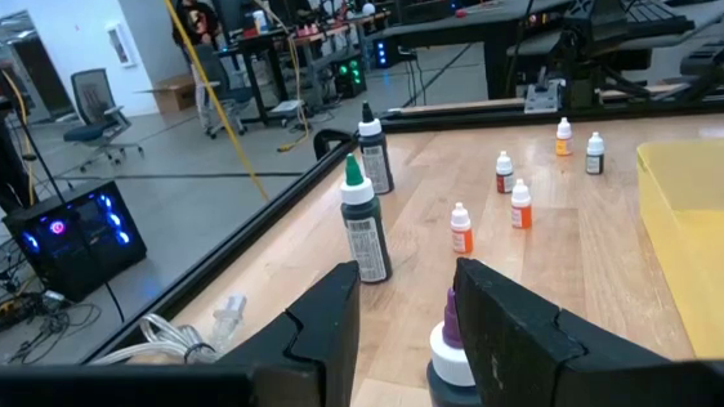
> In the actual world, the spot at pixel column 250, row 111 is how far from the spot at pixel column 95, row 228?
approx 106.0 inches
> Give the depth of the spot at pixel column 250, row 125 relative to the camera.
Roughly 179.5 inches from the viewpoint.
> Is it the case that the spot at pixel column 466, row 240 lies farther from the camera than the spot at pixel column 524, row 71? Answer yes or no.
No
> Does the camera see the spot at pixel column 250, row 111 from a shorter distance than the spot at pixel column 608, row 327? Answer yes or no.
No
> Estimate the camera's range to the spot at pixel column 407, row 146.
27.9 inches, roughly.
> Estimate how far from the lens the spot at pixel column 95, row 228 is.
Looks like 84.6 inches.
> Estimate the true distance between the spot at pixel column 524, row 71 and the spot at pixel column 608, row 327.
Estimated: 32.5 inches.
